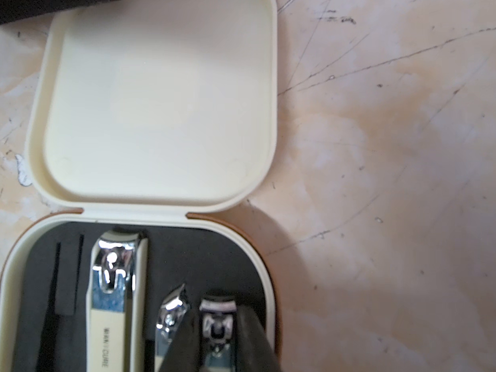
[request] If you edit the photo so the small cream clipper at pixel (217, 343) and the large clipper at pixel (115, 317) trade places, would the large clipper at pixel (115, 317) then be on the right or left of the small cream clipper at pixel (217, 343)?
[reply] right
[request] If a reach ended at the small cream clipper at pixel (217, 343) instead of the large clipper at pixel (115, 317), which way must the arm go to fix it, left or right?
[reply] left
